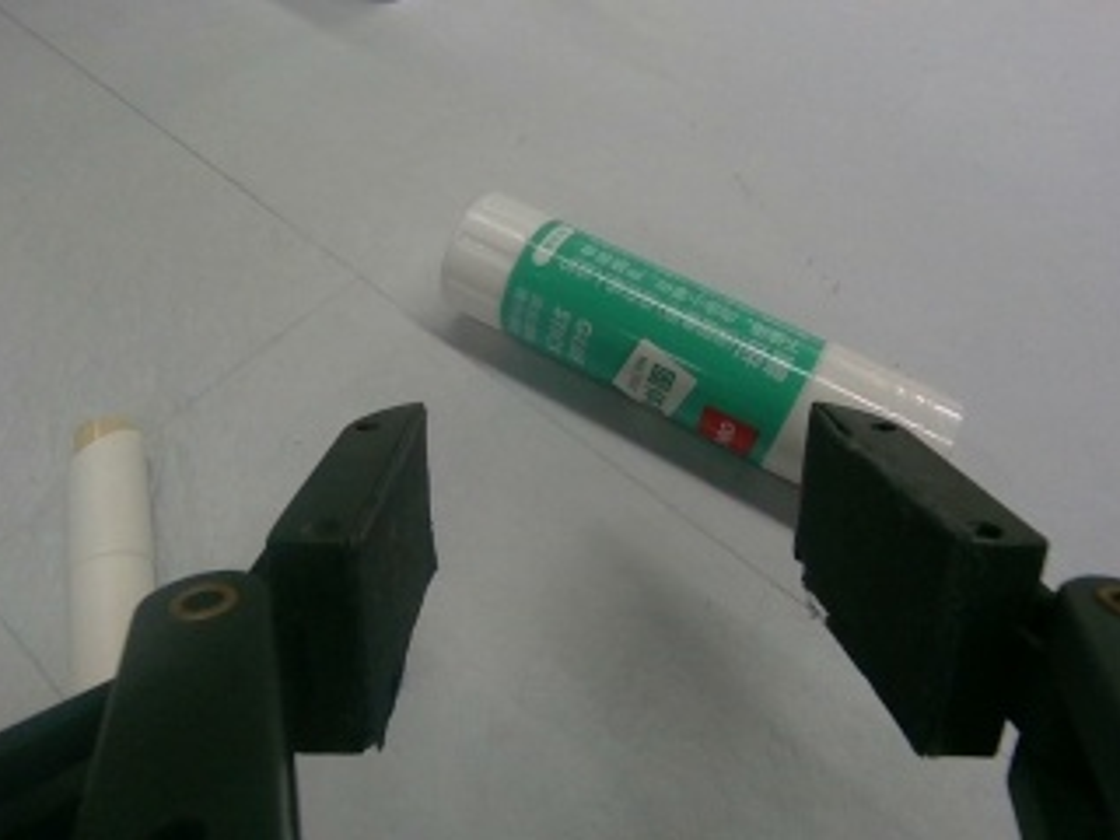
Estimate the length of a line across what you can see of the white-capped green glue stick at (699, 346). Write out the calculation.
True span ≈ 2.4 cm
Edge pixels: (668, 415), (723, 295)
Apparent span = √((723 − 668)² + (415 − 295)²) = 132 px
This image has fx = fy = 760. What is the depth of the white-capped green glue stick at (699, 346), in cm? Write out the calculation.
Distance from the camera = focal length × true span ÷ apparent span = 760 × 2.4 ÷ 132 = 13.8 cm
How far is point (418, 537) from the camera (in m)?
0.10
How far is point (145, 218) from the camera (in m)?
0.18
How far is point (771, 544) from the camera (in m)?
0.14
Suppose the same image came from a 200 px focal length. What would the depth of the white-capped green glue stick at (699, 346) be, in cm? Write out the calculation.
Distance from the camera = focal length × true span ÷ apparent span = 200 × 2.4 ÷ 132 = 3.6 cm
